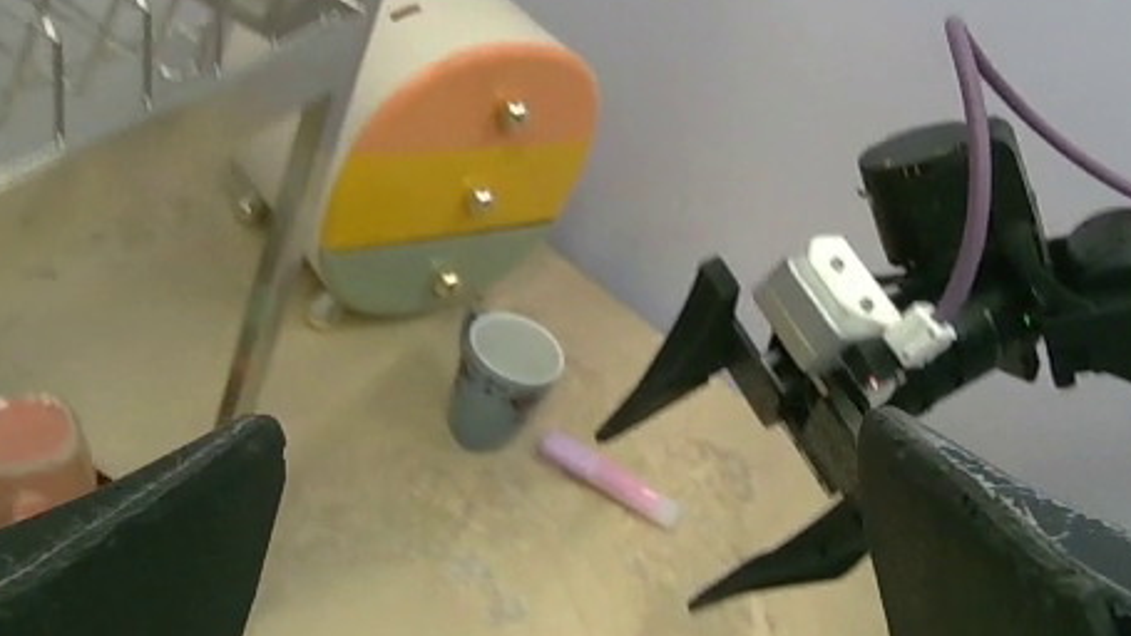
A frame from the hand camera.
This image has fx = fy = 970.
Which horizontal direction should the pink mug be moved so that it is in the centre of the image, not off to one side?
right
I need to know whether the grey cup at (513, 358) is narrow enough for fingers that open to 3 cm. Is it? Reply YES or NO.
NO
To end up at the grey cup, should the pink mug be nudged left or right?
right
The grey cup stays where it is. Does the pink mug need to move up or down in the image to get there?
up
